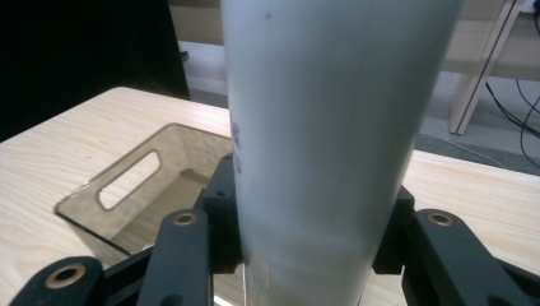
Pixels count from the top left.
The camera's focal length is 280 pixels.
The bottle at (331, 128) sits 1.7 in from the camera.
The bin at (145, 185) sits 13.0 in from the camera.
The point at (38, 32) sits 38.8 in from the camera.
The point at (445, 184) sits 13.2 in from the camera.
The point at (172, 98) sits 22.2 in from the camera.
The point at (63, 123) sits 20.3 in from the camera.
